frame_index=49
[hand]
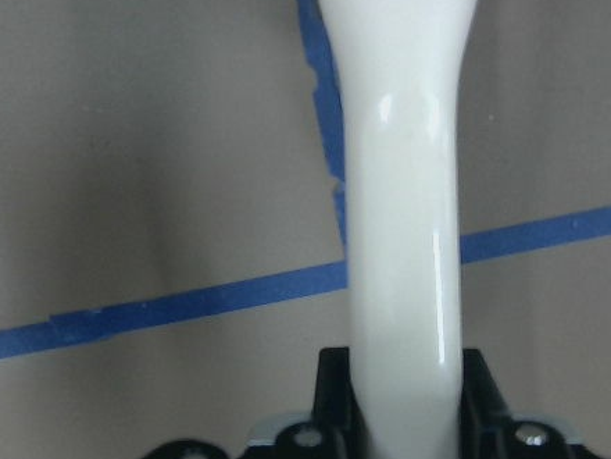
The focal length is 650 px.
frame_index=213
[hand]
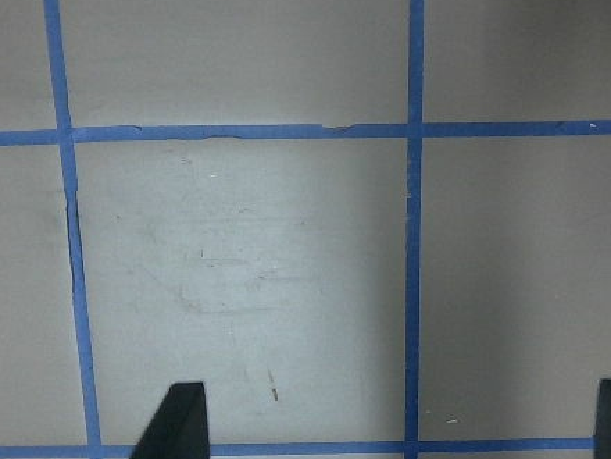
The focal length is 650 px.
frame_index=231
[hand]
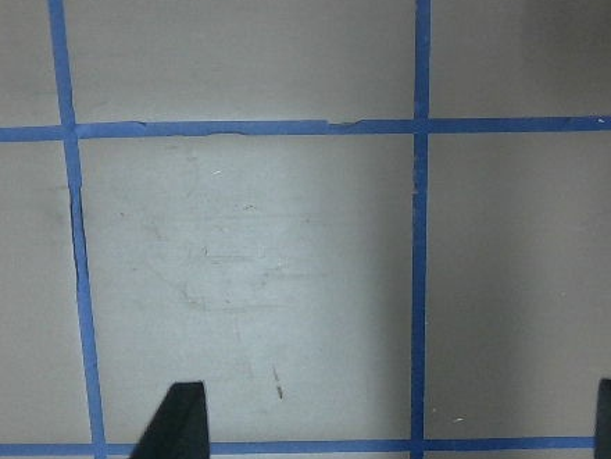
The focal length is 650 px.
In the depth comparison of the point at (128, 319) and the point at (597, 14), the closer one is the point at (597, 14).
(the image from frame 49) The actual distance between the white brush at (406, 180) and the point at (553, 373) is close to 127 mm.
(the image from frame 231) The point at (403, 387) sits 475 mm from the camera.
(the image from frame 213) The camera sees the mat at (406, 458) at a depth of 489 mm.
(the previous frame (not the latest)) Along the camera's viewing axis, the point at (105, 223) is 468 mm out.
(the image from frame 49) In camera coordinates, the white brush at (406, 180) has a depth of 133 mm.
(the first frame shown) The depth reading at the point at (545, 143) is 200 mm.
